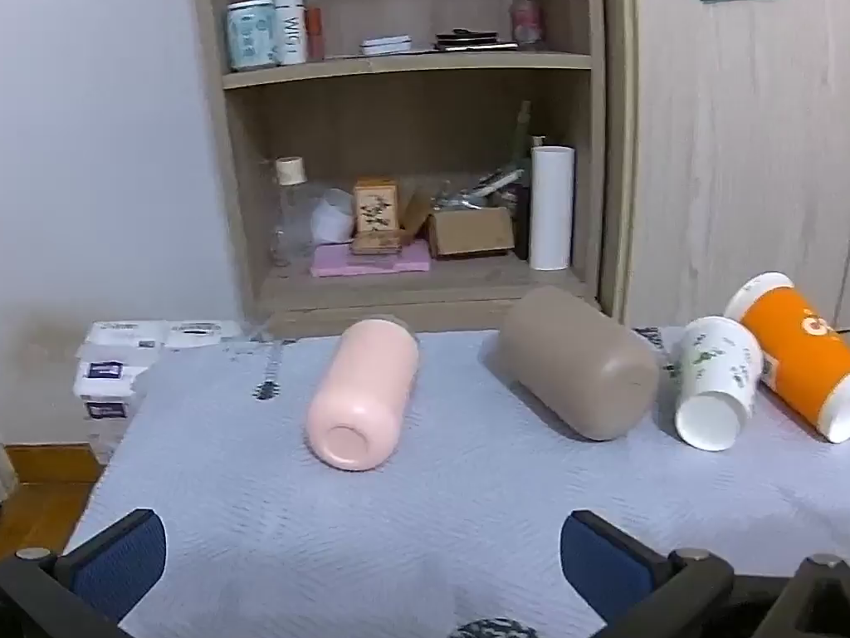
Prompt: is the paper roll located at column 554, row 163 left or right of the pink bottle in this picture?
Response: right

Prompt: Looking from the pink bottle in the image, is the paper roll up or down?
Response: up

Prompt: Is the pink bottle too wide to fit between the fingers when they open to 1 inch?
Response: yep

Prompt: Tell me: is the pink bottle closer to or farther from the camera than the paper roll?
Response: closer

